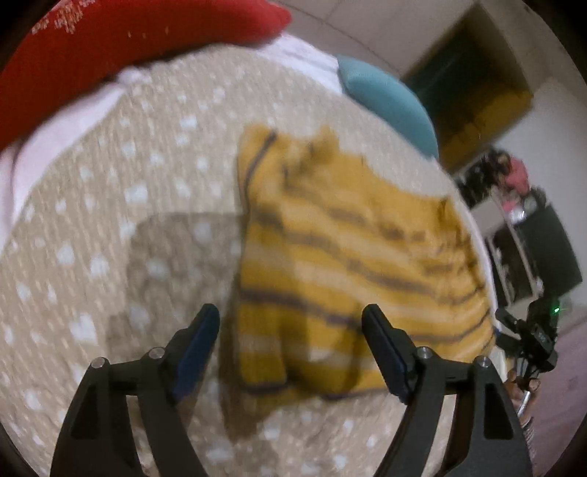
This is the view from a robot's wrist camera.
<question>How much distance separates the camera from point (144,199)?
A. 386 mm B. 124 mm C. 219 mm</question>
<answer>B. 124 mm</answer>
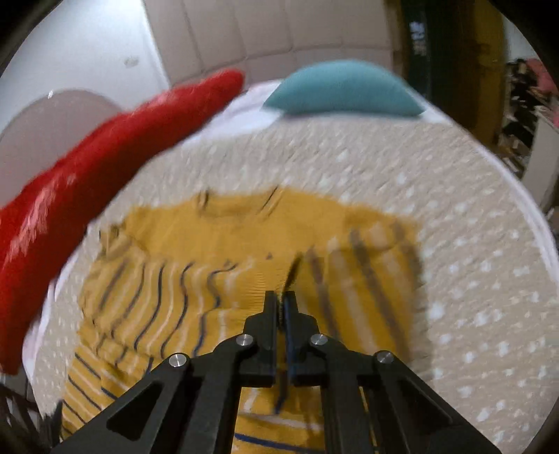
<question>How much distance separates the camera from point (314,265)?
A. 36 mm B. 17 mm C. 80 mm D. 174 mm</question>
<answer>D. 174 mm</answer>
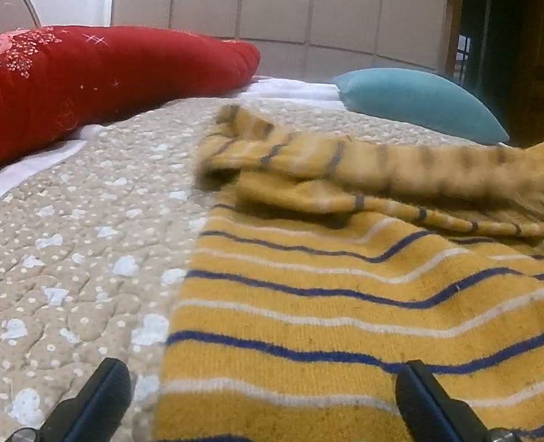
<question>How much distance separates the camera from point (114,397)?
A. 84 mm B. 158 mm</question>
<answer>A. 84 mm</answer>
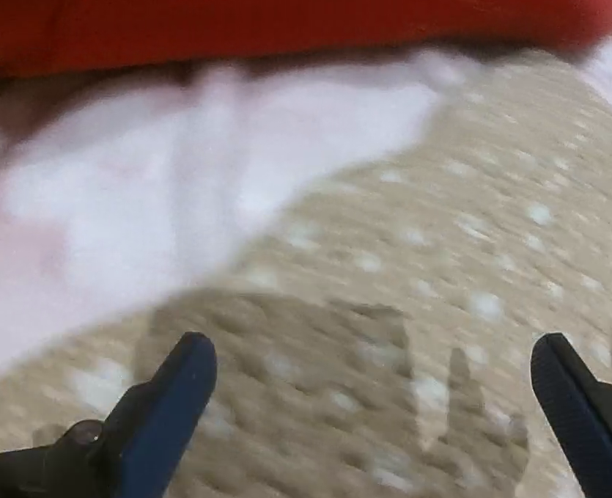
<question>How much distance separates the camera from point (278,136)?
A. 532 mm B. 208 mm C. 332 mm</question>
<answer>B. 208 mm</answer>
